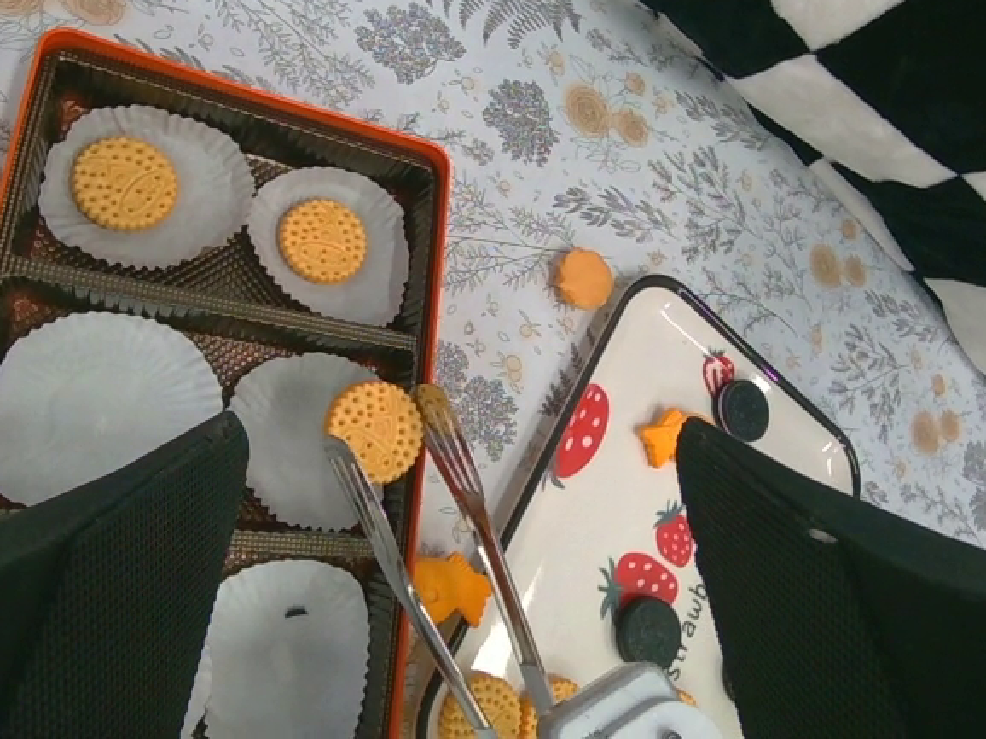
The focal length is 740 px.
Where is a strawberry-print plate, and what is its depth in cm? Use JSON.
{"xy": [635, 500], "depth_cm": 48.5}
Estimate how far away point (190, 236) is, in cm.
37.2
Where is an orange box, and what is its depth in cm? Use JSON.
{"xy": [434, 261], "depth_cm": 38.7}
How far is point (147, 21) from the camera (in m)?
0.39
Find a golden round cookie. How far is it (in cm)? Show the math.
Location: (372, 429)
Edge pixels: (346, 389), (412, 463)
Apparent size = √((412 - 346)² + (463 - 389)²) = 99 px
Physical size ≈ 4.5 cm
Distance from the camera = focal length · physical size / apparent size = 740 · 4.5 / 99 = 33.6 cm
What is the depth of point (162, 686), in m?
0.11
